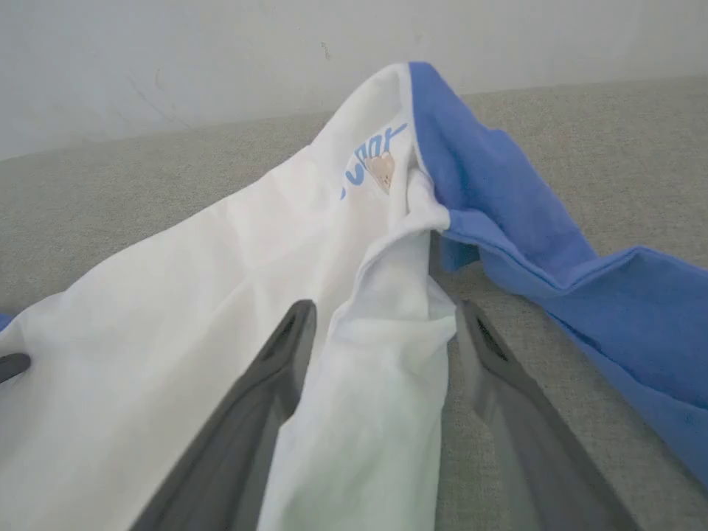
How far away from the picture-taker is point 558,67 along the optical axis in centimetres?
39.9

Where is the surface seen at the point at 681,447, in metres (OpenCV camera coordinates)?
(0.118, 0.066, 0.118)

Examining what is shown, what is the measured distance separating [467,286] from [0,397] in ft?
0.88

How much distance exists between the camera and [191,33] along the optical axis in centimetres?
43.1

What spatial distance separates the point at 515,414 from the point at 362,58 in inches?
17.77

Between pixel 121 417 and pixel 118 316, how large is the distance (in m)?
0.06

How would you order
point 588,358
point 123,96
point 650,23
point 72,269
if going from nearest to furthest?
point 588,358 → point 72,269 → point 650,23 → point 123,96

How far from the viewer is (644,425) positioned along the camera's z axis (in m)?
0.13

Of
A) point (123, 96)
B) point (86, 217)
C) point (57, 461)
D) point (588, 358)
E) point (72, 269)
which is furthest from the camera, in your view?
point (123, 96)

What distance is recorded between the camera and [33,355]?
8.58 inches

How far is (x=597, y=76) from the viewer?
399 mm

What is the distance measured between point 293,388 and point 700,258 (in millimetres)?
208

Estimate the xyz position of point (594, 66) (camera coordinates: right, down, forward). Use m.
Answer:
(0.278, -0.232, 0.392)

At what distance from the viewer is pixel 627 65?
384 mm

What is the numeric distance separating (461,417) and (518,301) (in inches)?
2.50

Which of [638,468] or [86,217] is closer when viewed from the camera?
[638,468]

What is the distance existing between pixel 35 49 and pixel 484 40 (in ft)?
1.82

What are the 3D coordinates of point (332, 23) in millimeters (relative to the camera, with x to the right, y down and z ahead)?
(-24, -267, 400)

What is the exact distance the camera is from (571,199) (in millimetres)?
207

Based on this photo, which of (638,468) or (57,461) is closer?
(638,468)

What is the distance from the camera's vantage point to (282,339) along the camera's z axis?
3.70 inches

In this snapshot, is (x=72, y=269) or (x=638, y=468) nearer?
(x=638, y=468)

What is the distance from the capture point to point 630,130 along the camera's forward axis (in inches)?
9.27
